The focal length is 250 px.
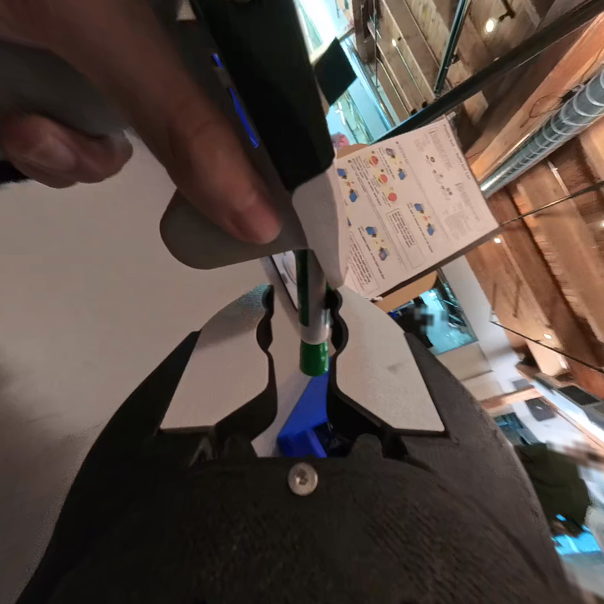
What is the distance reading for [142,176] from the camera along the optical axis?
0.297 meters

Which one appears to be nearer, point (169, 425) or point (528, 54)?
point (169, 425)

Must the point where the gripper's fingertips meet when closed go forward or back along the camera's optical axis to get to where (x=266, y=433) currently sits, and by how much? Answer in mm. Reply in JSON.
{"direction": "forward", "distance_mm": 140}

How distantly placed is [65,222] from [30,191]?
0.026m

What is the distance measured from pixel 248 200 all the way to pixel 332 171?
25 mm

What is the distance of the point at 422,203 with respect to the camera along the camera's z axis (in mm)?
544

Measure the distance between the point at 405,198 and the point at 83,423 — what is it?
0.595m

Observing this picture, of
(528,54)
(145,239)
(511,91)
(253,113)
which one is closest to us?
(253,113)

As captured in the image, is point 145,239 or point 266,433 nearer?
point 145,239

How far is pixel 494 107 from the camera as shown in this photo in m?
2.933

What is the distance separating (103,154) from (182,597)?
0.385 ft

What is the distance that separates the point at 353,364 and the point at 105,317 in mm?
194

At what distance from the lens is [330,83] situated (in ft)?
5.542

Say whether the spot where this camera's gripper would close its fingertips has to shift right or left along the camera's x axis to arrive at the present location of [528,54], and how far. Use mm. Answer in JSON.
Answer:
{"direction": "right", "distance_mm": 636}

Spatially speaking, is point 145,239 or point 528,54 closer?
point 145,239

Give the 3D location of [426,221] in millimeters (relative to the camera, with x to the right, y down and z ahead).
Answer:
(266, -172, 541)

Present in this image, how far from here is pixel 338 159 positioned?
512 millimetres

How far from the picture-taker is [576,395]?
13.654 feet

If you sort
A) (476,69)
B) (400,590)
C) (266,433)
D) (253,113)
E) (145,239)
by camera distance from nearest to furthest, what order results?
(400,590)
(253,113)
(145,239)
(266,433)
(476,69)

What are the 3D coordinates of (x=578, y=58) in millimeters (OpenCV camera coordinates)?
(2117, -1862, 1939)

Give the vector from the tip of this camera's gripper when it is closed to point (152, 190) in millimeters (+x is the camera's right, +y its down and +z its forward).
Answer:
(-178, -125, 157)

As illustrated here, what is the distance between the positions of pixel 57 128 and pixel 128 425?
8.7 cm

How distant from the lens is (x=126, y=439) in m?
0.060

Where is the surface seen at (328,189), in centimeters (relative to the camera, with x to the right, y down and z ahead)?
(0.8, -3.2, 7.2)

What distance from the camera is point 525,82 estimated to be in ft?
7.884

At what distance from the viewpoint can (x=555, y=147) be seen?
7.686ft

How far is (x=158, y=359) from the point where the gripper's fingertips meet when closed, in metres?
0.146
